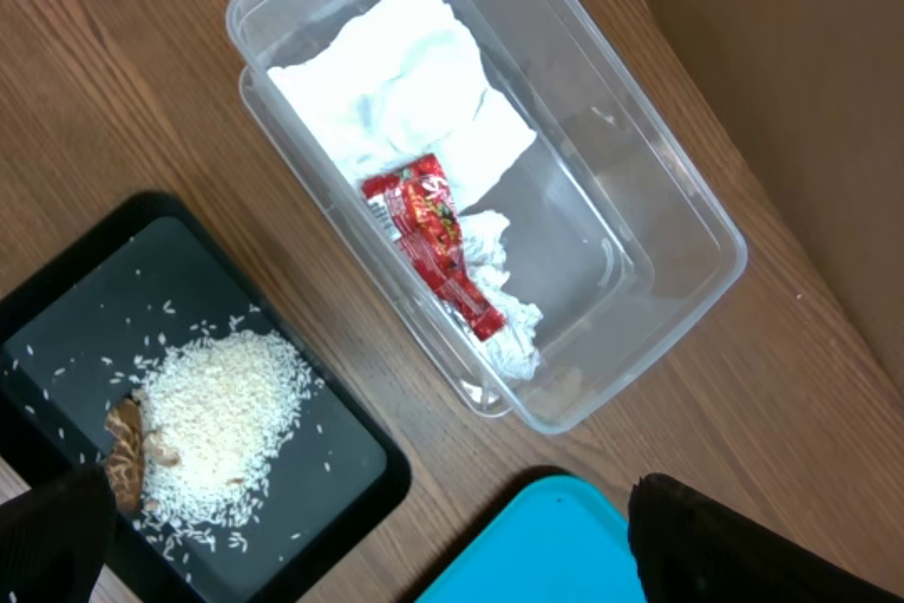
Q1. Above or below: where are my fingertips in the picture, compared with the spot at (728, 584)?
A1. Above

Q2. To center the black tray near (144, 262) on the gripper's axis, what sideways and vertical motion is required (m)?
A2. left 0.164 and down 0.070

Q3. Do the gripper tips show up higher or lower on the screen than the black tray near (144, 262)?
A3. Lower

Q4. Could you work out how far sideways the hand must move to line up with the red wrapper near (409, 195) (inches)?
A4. right 0.9

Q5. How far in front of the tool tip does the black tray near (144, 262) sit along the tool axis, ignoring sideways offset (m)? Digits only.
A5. 0.286

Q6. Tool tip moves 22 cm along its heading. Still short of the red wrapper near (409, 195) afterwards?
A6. Yep

